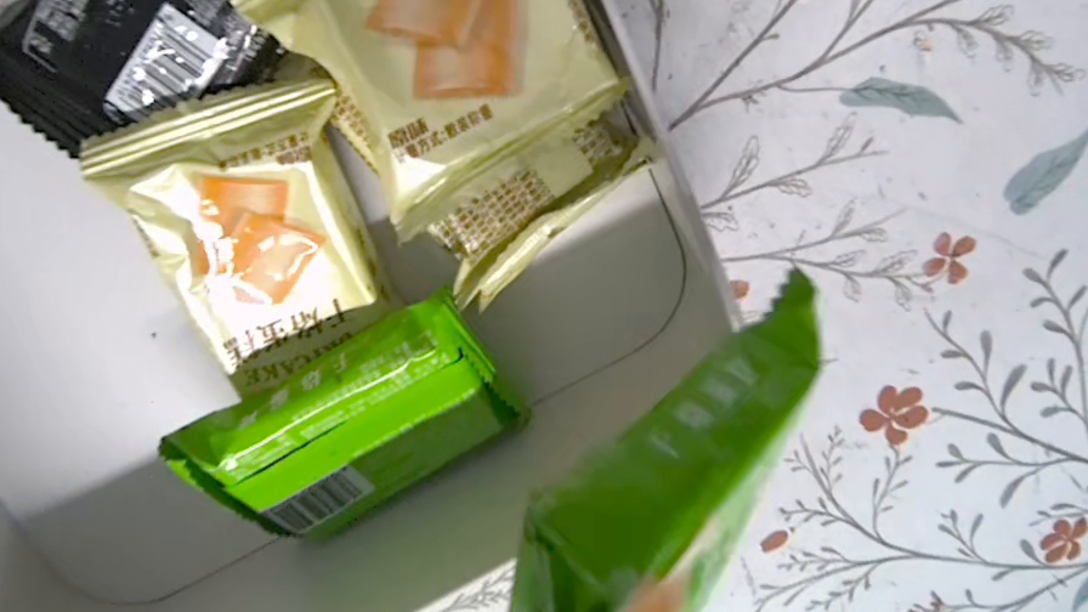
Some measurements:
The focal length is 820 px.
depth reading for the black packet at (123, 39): 17 cm
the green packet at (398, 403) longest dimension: 7 cm
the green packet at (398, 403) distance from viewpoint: 19 cm
